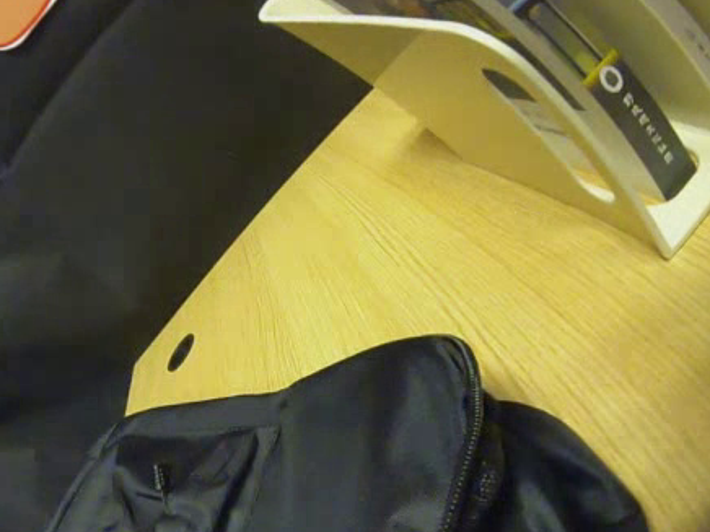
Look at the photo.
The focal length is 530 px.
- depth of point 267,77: 624mm
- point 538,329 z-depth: 247mm
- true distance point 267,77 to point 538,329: 520mm
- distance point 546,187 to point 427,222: 112mm
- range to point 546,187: 285mm
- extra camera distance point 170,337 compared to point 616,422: 529mm
